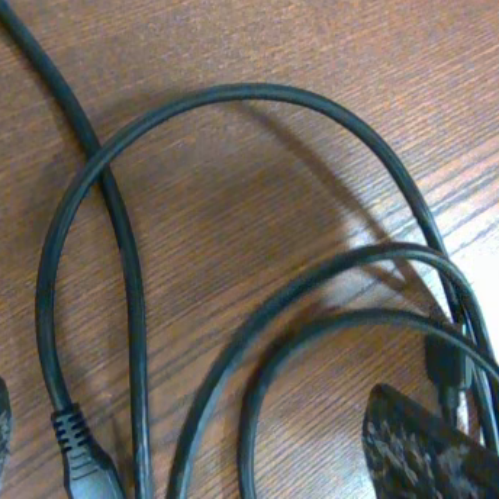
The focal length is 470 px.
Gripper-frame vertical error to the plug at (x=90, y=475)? 5.6 centimetres down
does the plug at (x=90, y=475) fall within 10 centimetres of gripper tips yep
